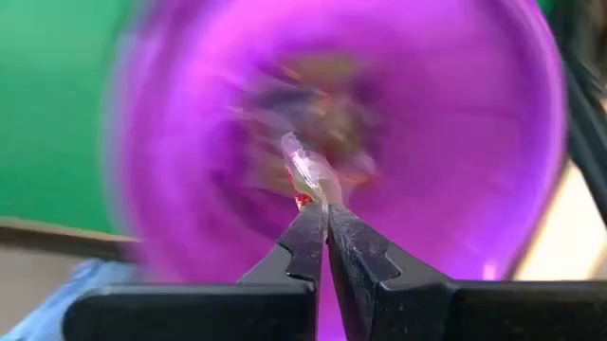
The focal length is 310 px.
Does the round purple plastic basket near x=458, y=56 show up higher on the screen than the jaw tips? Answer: Yes.
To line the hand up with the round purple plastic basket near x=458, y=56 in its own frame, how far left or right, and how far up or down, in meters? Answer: It's 0.060 meters to the right and 0.055 meters up.
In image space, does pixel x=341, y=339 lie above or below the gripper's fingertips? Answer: In the picture, pixel x=341, y=339 is below the gripper's fingertips.
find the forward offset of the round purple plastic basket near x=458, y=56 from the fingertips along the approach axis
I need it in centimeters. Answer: That'd be 5.1 centimeters.
